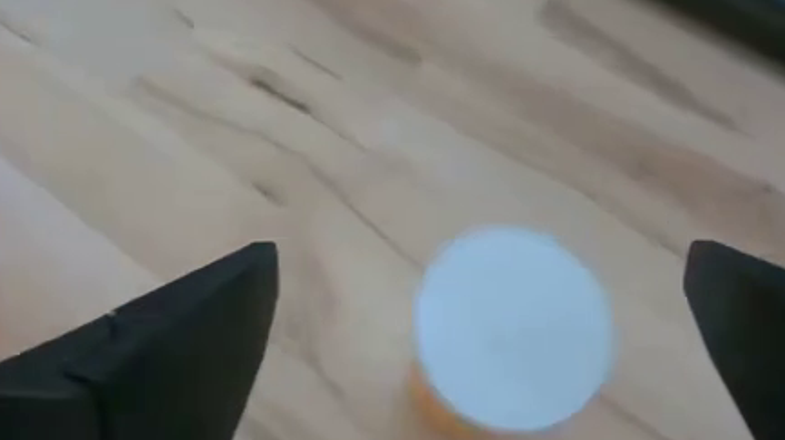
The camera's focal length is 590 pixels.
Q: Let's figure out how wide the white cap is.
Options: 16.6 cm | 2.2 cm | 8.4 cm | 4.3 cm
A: 4.3 cm
